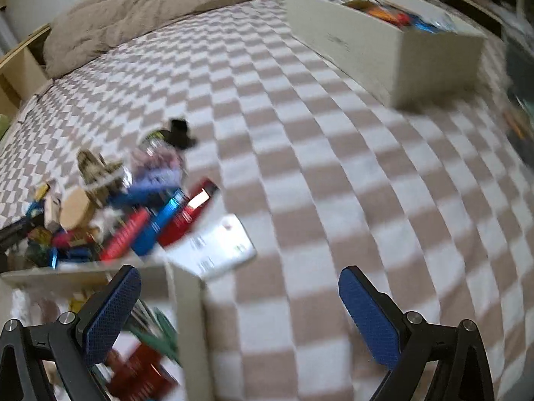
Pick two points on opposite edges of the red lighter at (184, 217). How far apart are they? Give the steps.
Real size ~ 8.0 cm
Opposite edges: (164, 246), (211, 180)
Size in the image = sqrt((211 - 164)**2 + (246 - 180)**2) = 81 px
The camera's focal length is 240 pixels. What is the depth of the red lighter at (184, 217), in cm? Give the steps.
Distance = focal length * real size / size in the image = 240 * 8.0 / 81 = 23.7 cm
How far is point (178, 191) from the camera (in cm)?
24.0
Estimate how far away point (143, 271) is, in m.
0.147
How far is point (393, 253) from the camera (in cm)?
15.7
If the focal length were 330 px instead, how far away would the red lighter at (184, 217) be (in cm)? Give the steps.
Distance = focal length * real size / size in the image = 330 * 8.0 / 81 = 32.6 cm
